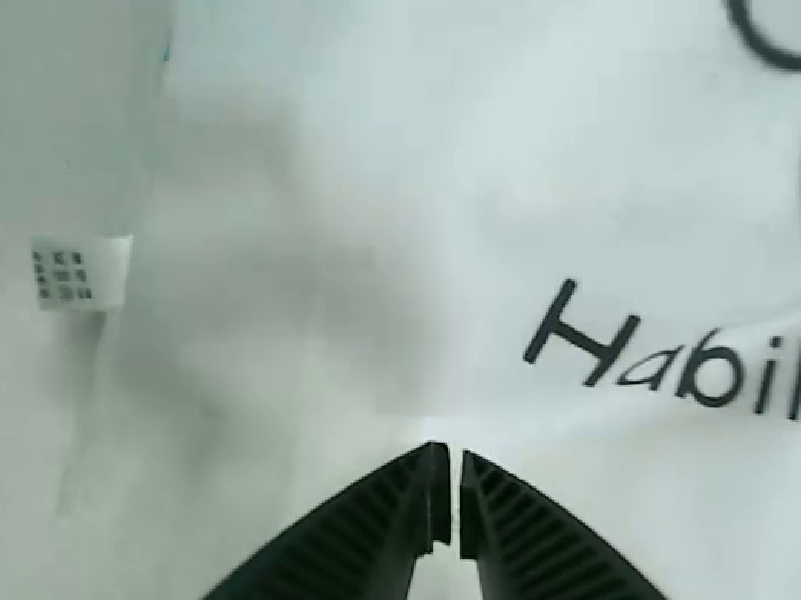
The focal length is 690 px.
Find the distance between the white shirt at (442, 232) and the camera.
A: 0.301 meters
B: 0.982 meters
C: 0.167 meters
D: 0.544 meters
C
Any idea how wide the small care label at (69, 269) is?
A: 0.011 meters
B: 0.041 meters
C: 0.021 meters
C
